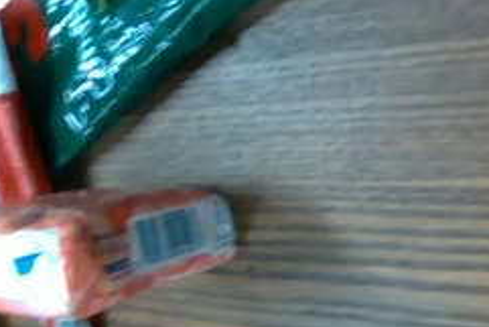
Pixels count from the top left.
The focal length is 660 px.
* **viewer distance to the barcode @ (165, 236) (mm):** 192
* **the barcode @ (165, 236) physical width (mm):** 14
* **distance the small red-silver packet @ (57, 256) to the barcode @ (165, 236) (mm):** 35
